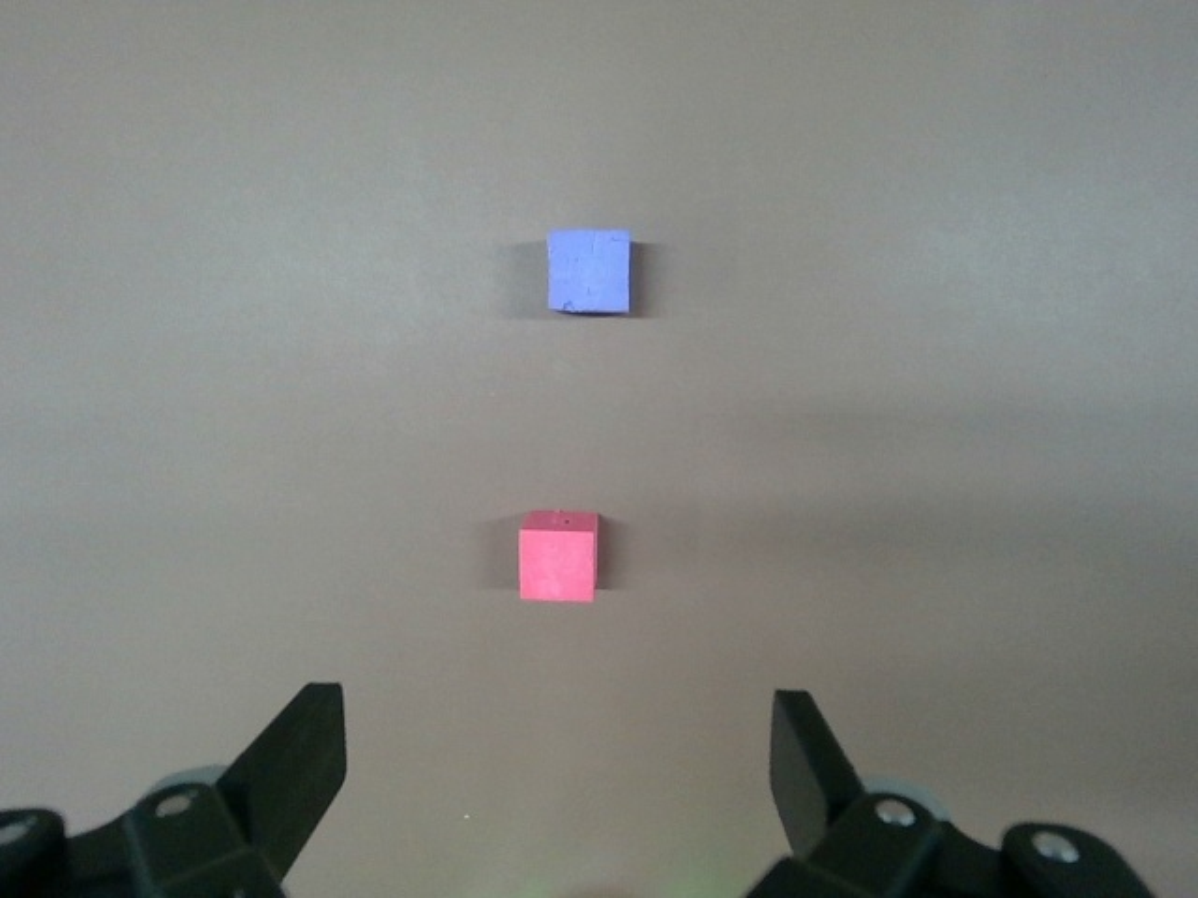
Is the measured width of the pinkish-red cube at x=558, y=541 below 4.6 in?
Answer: Yes
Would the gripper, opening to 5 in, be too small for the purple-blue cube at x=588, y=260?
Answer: No
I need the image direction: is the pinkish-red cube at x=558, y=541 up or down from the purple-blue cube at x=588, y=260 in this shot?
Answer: down
